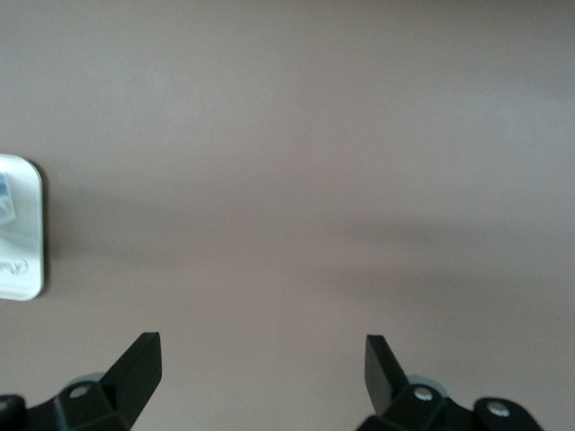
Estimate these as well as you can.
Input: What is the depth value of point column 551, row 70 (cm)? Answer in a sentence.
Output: The distance between the lens and point column 551, row 70 is 46.4 centimetres.
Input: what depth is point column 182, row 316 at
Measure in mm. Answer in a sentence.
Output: The estimated depth of point column 182, row 316 from the camera is 543 millimetres.
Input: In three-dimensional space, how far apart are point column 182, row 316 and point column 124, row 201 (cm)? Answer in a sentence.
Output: The distance from point column 182, row 316 to point column 124, row 201 is 19.7 centimetres.
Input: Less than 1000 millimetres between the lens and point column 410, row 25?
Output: yep
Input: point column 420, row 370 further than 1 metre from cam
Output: nope
